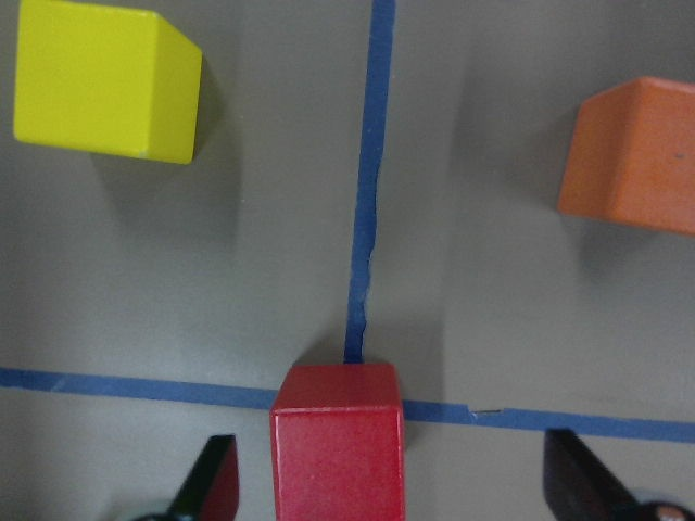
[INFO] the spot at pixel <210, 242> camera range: 22.4 cm
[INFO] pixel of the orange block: <635, 157>
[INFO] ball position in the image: Not in this picture
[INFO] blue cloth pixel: No blue cloth visible
